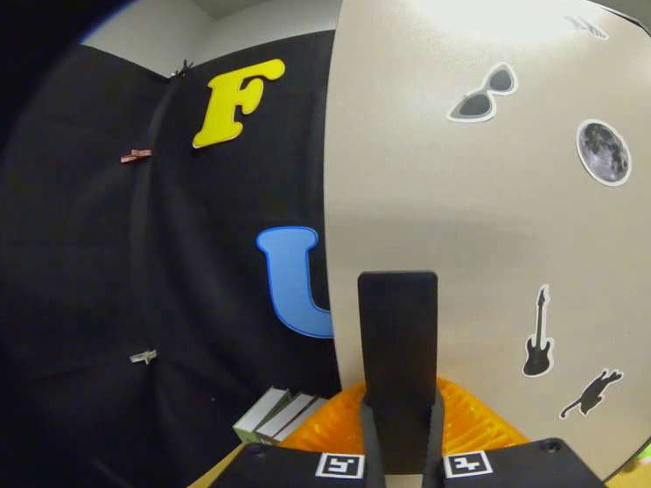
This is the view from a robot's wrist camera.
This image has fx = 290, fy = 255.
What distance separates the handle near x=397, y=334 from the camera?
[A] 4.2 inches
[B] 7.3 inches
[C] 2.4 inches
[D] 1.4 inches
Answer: A
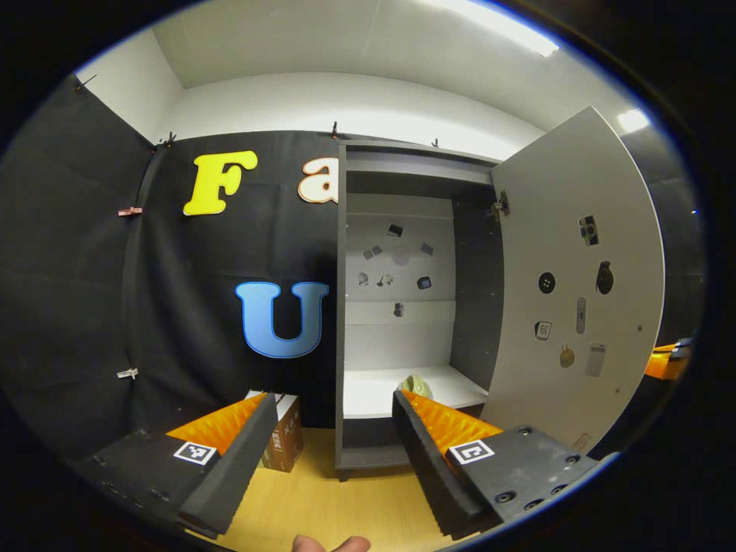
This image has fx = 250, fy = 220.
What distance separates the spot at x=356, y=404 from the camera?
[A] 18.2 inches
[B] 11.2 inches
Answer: A
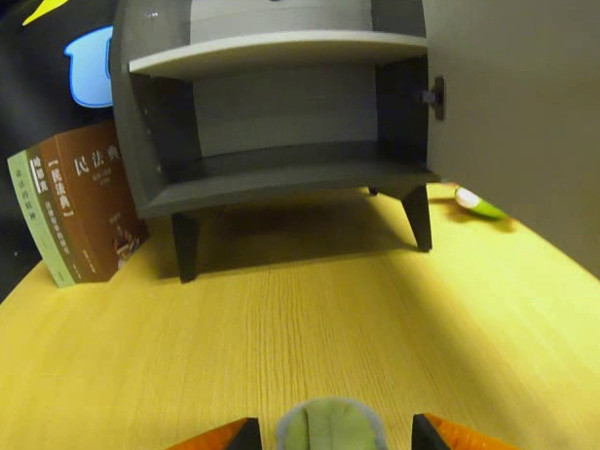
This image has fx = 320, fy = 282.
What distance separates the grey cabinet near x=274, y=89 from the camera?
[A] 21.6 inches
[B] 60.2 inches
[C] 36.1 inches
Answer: A
